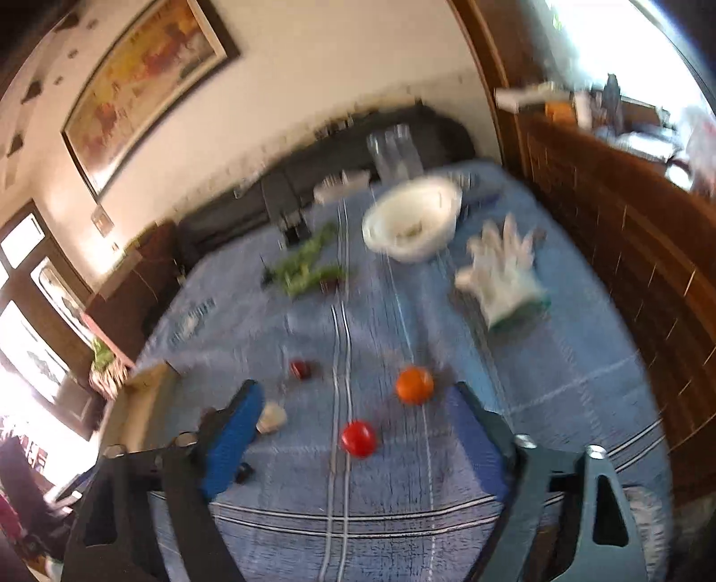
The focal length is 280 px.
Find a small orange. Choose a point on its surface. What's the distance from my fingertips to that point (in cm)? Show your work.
Where the fingertips would meet: pixel (356, 385), depth ≈ 12.9 cm
Small orange: pixel (415, 385), depth ≈ 22.8 cm
Forward = object depth - fingertip depth = 22.8 - 12.9 = 9.9 cm
Right of the fingertips ≈ 5.2 cm
Down from the fingertips ≈ 3.0 cm
Distance = sqrt(forward^2 + right^2 + down^2) = sqrt(9.9^2 + 5.2^2 + 3.0^2) = 11.6 cm
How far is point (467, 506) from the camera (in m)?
0.153
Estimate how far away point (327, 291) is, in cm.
40.4
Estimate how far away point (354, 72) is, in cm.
103.4
